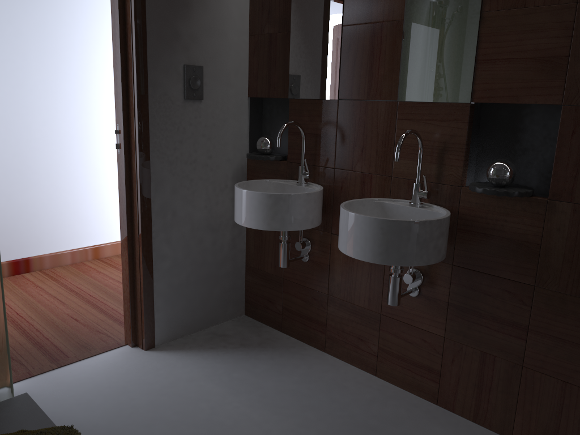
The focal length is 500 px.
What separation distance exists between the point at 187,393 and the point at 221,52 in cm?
165

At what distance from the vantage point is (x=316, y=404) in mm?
2143

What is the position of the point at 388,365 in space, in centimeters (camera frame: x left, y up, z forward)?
(-46, -68, 231)

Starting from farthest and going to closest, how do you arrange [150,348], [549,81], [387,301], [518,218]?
[150,348]
[387,301]
[518,218]
[549,81]

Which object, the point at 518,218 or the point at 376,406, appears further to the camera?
the point at 376,406

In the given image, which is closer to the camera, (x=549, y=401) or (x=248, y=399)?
(x=549, y=401)

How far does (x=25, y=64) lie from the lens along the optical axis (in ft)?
11.0

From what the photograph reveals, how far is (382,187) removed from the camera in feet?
7.23

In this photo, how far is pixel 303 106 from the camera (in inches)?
96.9

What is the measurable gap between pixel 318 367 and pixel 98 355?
1.09m

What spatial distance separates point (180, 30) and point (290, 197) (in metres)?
0.97

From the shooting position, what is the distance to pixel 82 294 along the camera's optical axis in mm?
3231

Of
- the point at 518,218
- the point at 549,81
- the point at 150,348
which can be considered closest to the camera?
the point at 549,81

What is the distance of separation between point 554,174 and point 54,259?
10.9ft

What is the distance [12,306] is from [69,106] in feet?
4.78

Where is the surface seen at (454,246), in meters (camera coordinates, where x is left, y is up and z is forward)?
(-0.66, -0.12, 2.00)

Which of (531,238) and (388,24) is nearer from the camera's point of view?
(531,238)

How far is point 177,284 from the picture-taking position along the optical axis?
2.62 metres

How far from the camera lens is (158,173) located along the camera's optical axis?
7.93 feet

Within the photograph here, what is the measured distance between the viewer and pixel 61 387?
220 centimetres

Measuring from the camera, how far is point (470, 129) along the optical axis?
193 cm

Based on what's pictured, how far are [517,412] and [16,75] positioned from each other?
346 centimetres

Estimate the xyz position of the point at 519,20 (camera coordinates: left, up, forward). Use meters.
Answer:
(-0.79, 0.68, 1.73)
